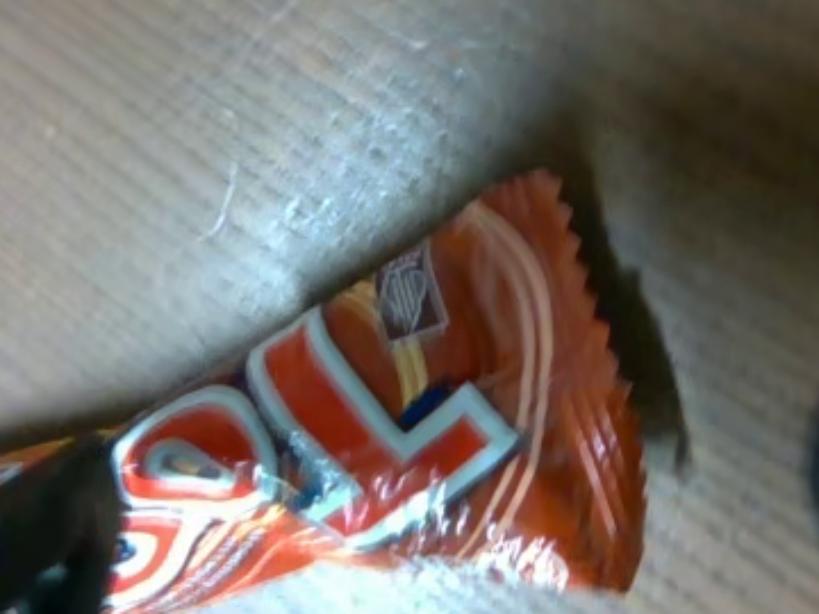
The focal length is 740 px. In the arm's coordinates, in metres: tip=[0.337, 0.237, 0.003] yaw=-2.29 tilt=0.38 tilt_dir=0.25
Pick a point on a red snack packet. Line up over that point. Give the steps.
Red snack packet: at (417, 430)
Spot straight below the gripper: (451, 483)
Offset right in the picture ~ -0.002 m
Offset up in the picture ~ 0.009 m
Picture right, in the arm's axes = (cos(yaw), sin(yaw)) = (cos(-2.29), sin(-2.29)) = (-0.659, -0.752)
Picture up, in the arm's axes = (-sin(yaw), cos(yaw)) = (0.752, -0.659)
Move = offset right * picture right + offset up * picture up = -0.002 * (-0.659, -0.752) + 0.009 * (0.752, -0.659) = (0.008, -0.004) m
New position = tip + move = (0.337, 0.237) + (0.008, -0.004) = (0.345, 0.233) m
Length of the move = sqrt(0.008**2 + (-0.004)**2) = 0.009 m
Lined up to begin with (within 0.02 m)? 0.009 < 0.02, so yes
